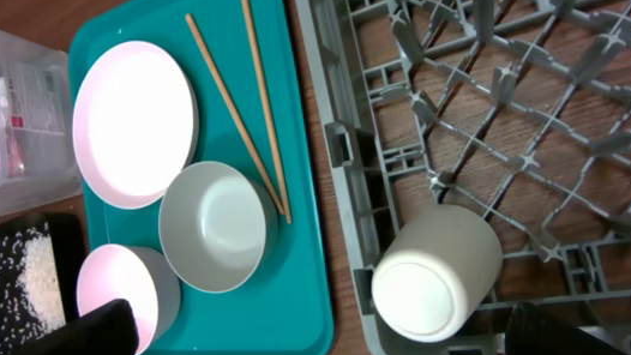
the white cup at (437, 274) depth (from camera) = 212 millimetres
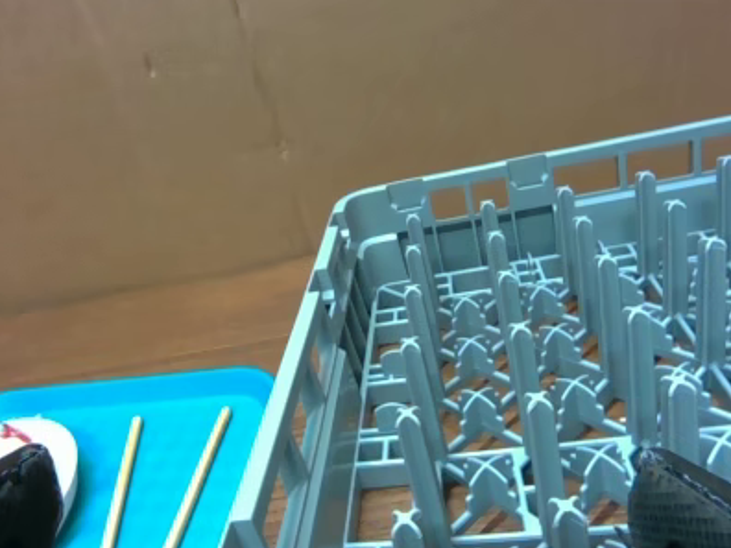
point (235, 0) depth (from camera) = 533 millimetres
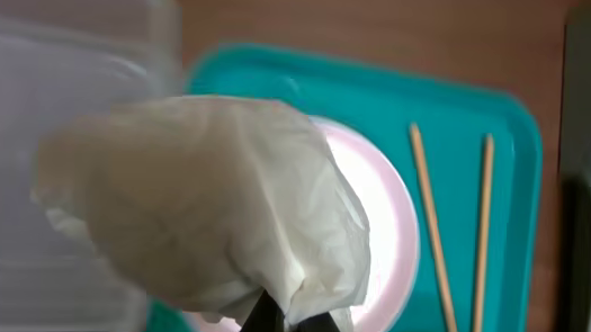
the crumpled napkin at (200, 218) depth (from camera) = 98 millimetres
